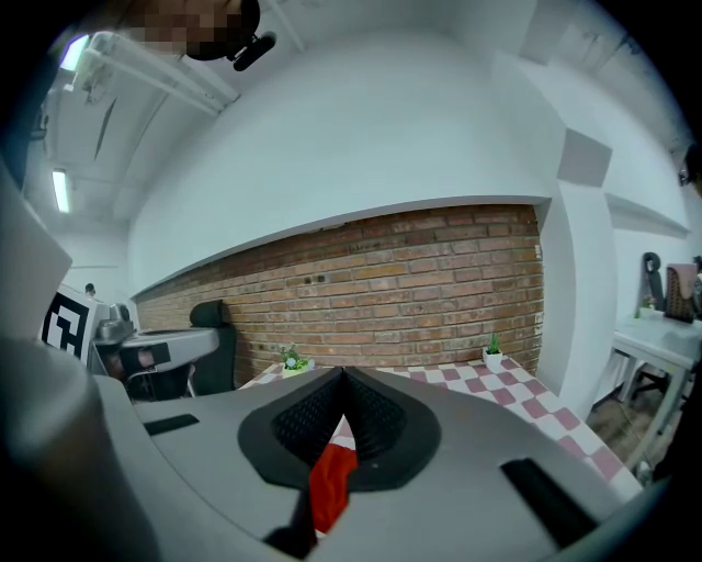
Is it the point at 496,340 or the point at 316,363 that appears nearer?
the point at 496,340

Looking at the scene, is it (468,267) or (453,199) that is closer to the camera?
(453,199)

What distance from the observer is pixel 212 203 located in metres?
0.795

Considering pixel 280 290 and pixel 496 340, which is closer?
pixel 496 340

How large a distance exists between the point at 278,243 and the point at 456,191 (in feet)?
2.752

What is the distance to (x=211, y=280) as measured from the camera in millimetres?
1012

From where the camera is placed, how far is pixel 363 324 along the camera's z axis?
734 mm

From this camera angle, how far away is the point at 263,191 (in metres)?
0.677

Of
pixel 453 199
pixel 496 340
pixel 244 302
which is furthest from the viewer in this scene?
pixel 244 302

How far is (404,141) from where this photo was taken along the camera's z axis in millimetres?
501

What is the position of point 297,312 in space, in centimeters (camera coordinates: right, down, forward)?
(-25.2, 13.0, 82.2)

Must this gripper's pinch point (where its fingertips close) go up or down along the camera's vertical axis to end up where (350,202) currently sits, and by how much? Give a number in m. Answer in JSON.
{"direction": "up", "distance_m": 0.366}

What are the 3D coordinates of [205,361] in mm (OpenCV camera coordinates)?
(-937, 496, 843)

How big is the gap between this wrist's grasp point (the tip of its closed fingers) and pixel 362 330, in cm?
65.2

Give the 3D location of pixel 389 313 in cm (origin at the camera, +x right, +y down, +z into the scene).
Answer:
(18.6, 11.5, 70.0)

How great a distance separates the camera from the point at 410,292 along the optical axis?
0.672 m

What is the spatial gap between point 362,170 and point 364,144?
0.427 ft

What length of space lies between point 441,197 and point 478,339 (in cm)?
61.0

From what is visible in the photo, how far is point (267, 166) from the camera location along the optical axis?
26.28 inches

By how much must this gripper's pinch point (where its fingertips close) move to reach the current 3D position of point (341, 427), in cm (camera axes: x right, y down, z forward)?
(-0.9, 36.1, 29.4)

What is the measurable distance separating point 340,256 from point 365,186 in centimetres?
31.6

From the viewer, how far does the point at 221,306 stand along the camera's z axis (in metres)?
0.896

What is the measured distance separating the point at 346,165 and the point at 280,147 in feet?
1.292

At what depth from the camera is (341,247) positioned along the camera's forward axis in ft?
2.424

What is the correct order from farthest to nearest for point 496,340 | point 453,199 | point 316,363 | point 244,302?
point 244,302 > point 316,363 > point 496,340 > point 453,199

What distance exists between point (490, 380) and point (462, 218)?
64.9cm

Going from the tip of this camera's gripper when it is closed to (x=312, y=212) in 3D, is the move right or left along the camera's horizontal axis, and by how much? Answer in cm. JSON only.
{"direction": "left", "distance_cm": 13.2}
